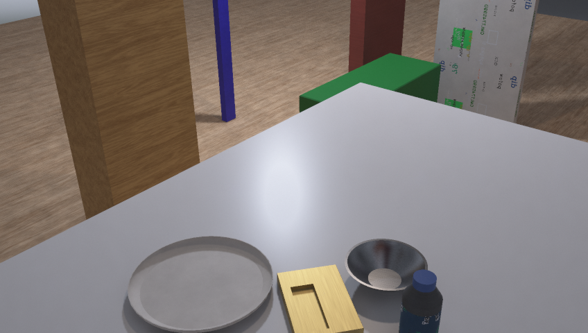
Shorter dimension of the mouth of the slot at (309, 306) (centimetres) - 3.6 centimetres
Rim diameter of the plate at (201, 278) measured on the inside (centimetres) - 21.9 centimetres
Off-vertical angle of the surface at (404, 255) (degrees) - 47°
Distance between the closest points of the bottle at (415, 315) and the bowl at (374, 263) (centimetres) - 3.7 centimetres
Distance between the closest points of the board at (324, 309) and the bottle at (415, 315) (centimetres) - 4.8 centimetres
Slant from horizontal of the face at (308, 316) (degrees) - 0°
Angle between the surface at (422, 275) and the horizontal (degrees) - 0°
